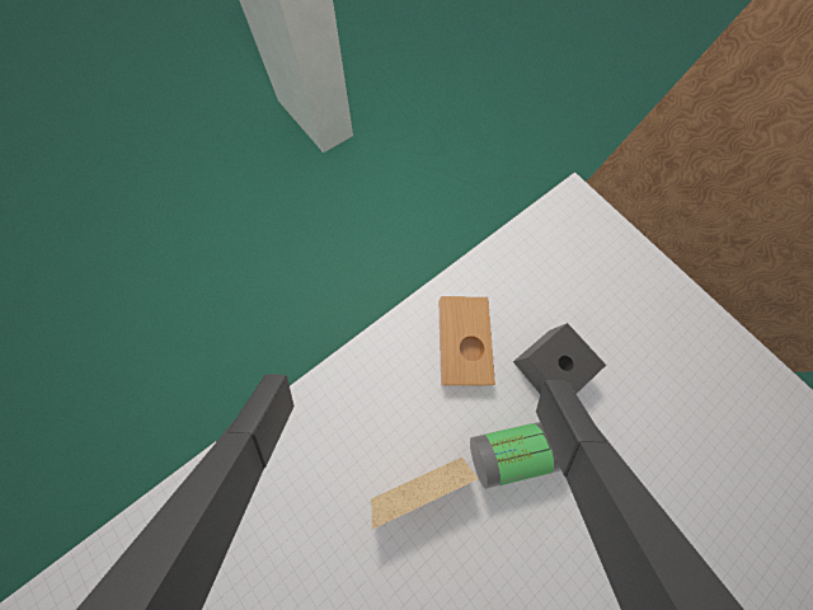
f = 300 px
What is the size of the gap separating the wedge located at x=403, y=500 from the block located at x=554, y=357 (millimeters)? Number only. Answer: 131
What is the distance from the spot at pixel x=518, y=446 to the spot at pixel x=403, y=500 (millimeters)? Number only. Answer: 139
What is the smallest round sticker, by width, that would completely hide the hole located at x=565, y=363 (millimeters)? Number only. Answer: 19
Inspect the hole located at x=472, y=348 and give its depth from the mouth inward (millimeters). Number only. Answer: 18
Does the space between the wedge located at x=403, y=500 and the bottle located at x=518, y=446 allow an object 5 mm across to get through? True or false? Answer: True.
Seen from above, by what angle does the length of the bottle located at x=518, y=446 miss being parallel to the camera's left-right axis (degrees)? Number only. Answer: 11
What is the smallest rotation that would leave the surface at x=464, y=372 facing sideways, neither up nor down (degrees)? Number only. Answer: 90
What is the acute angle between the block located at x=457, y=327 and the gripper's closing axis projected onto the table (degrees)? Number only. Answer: 89
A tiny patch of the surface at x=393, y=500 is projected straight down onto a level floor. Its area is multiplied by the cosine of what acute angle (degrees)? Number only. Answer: 78
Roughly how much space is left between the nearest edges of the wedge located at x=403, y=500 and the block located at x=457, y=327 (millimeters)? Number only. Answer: 85
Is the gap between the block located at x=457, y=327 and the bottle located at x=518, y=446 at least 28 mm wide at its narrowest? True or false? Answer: True.
